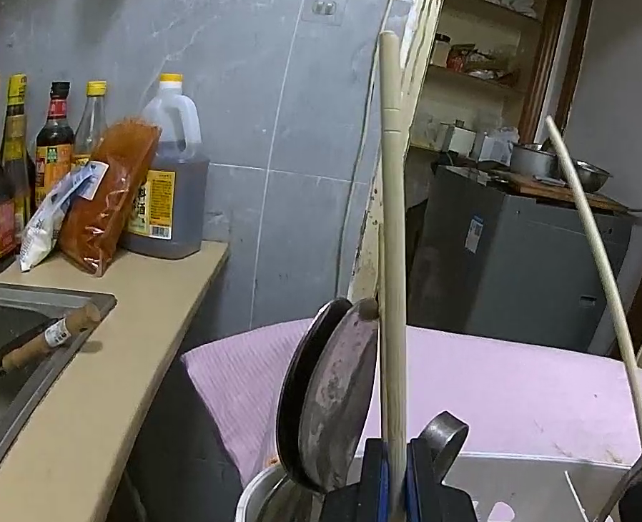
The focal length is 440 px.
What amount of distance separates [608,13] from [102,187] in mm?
1833

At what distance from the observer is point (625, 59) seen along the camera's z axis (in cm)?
119.7

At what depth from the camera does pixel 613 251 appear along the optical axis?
1.103m

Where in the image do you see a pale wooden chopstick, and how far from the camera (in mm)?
[391, 242], 110 mm

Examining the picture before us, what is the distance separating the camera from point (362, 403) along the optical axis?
0.115 m

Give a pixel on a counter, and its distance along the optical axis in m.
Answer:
(114, 385), 0.322 m

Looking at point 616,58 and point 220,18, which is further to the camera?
point 616,58

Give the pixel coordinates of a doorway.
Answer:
(586, 164)

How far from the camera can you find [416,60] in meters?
0.615

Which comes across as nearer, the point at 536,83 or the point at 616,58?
the point at 616,58

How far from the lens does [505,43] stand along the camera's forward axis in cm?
179.3

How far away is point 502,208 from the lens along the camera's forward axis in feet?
3.379

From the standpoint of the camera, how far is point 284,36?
585mm

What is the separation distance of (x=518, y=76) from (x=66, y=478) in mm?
2163

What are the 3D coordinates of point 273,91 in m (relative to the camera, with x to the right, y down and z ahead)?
(-0.076, -0.250, 0.612)

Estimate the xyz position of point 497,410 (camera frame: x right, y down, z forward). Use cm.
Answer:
(15.8, 13.2, 35.7)

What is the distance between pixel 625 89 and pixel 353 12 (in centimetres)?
119.5

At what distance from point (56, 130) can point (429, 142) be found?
1588mm

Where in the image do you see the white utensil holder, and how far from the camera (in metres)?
(526, 482), 0.143 metres

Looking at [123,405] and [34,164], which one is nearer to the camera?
[123,405]

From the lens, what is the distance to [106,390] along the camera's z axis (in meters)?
0.314
